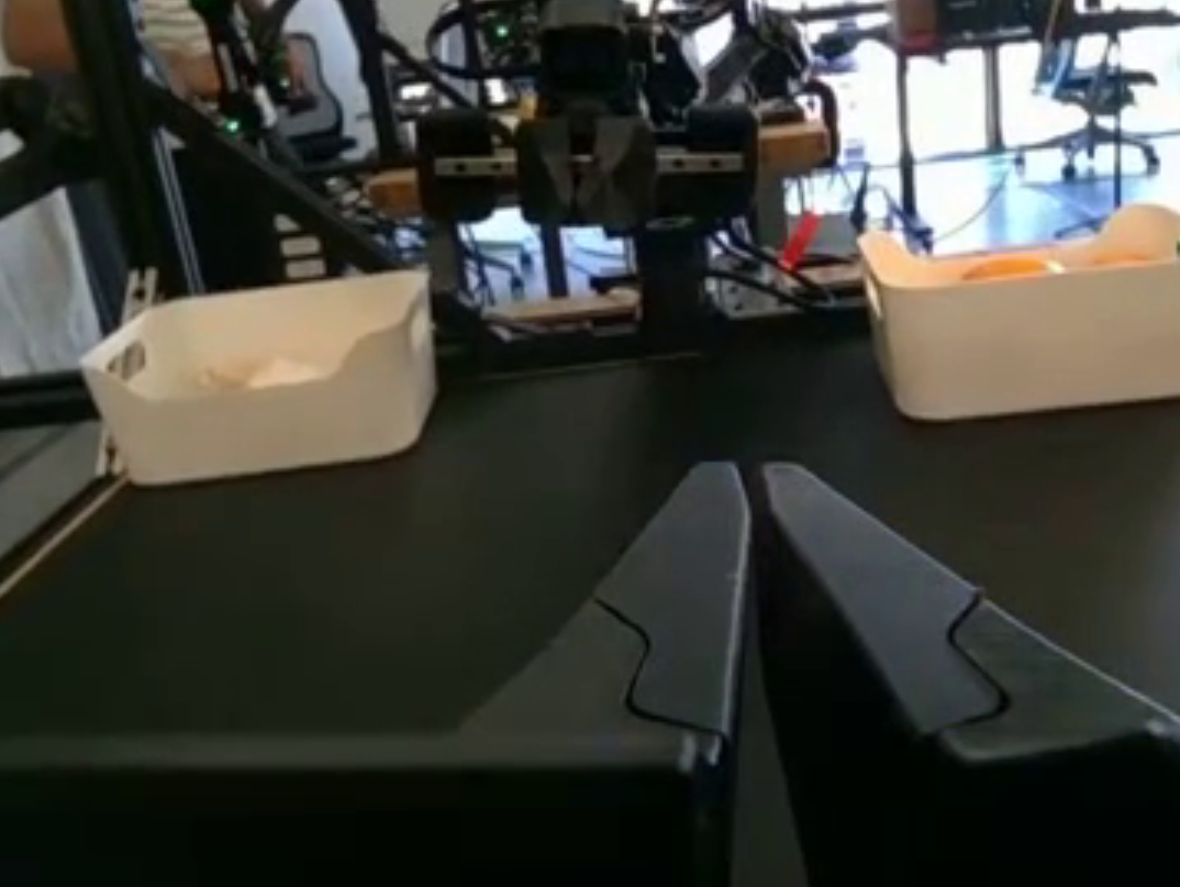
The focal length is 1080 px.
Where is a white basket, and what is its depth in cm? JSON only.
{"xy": [186, 427], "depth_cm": 64.5}
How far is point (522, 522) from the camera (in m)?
0.551
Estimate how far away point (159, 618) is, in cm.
50.4
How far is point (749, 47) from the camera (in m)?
0.840
